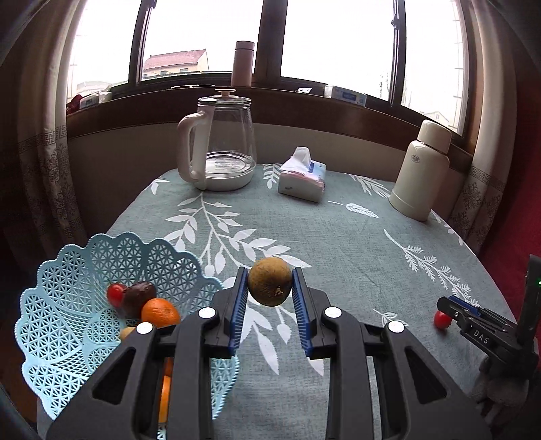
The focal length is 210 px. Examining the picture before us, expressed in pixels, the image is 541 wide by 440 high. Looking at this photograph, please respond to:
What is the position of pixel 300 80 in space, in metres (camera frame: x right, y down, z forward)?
(0.117, -0.530, 0.642)

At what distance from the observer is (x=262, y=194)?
16.60 inches

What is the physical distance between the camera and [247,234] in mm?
307

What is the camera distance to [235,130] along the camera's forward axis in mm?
386

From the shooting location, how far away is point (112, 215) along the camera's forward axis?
0.721 m

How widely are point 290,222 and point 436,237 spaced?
0.353 metres

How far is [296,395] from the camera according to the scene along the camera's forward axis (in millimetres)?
133

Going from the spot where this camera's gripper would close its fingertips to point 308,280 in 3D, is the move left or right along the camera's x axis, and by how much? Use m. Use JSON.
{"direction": "right", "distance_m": 0.049}

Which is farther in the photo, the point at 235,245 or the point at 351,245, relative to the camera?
the point at 351,245

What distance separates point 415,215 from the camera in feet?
1.388

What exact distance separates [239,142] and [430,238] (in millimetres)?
466

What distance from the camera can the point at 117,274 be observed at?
18.3cm

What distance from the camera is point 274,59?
59.0cm

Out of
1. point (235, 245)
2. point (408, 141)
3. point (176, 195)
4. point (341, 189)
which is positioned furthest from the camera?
point (408, 141)

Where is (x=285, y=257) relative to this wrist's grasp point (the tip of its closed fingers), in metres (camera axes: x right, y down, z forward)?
(0.023, 0.013, 0.149)

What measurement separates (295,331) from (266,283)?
119 mm

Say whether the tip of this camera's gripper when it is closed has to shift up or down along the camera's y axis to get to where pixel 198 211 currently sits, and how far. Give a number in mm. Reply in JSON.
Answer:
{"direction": "up", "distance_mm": 52}

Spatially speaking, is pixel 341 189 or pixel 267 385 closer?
pixel 267 385

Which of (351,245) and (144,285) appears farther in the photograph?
(351,245)

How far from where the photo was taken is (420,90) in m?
0.612

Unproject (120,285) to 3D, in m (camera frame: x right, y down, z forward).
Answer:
(-0.154, 0.065, 0.169)

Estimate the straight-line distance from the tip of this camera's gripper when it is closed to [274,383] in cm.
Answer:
10.7

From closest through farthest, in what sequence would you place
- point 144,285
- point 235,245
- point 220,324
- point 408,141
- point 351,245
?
point 220,324 → point 144,285 → point 235,245 → point 351,245 → point 408,141

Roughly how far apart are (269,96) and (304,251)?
1.651ft

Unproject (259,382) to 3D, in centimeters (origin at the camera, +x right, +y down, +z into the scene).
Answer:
(-0.9, 13.9, 14.2)

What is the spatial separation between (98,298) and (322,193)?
1.357 feet

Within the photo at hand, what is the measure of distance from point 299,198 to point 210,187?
0.611 feet
